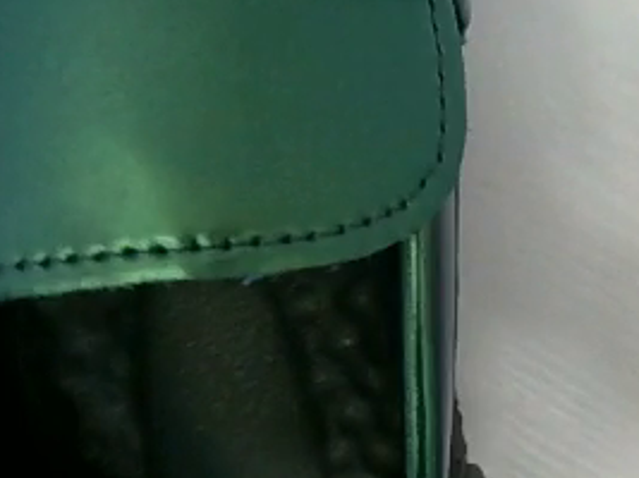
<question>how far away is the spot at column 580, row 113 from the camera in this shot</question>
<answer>It's about 16.9 centimeters away.</answer>
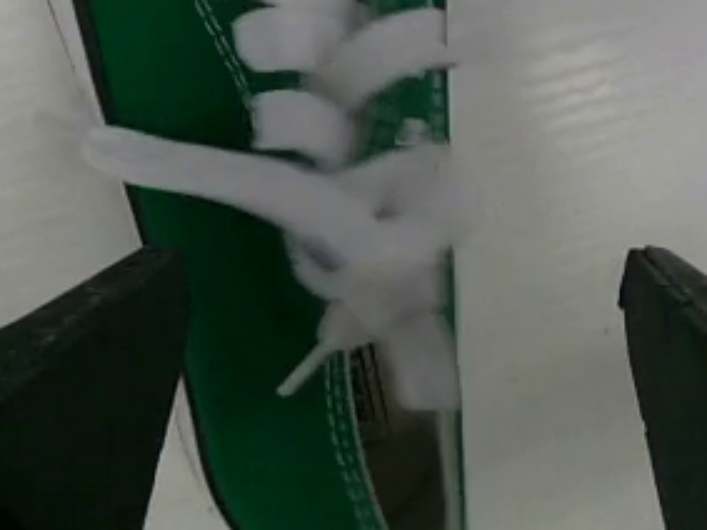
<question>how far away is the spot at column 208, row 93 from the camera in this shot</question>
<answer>It's about 19.2 centimeters away.</answer>
